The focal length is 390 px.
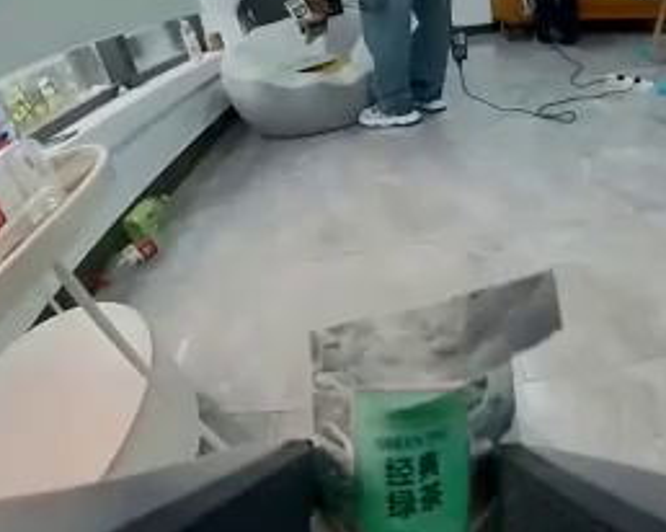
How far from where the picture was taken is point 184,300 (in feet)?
3.142

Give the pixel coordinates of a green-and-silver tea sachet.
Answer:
(424, 380)

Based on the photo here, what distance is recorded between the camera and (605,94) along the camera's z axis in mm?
1362

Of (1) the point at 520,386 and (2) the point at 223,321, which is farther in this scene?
(2) the point at 223,321

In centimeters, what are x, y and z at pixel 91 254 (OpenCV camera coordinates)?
(-72.3, -3.2, 110.1)

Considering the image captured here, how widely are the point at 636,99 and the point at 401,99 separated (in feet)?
3.364

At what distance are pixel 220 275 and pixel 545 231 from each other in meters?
0.805

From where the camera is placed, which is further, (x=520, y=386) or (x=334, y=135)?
(x=334, y=135)

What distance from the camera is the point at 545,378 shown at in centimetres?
53.7

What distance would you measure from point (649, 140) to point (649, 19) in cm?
243.6

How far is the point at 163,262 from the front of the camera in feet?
3.726

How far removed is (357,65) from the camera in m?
1.633

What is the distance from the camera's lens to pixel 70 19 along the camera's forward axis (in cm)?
122.3

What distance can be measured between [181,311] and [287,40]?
5.482 feet

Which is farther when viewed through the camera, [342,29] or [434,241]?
[342,29]

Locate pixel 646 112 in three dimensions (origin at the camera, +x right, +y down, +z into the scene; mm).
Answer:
(1198, -605, 1149)

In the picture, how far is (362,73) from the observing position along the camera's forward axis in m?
1.575

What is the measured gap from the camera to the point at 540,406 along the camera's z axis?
0.505 meters

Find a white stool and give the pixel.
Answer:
(50,399)
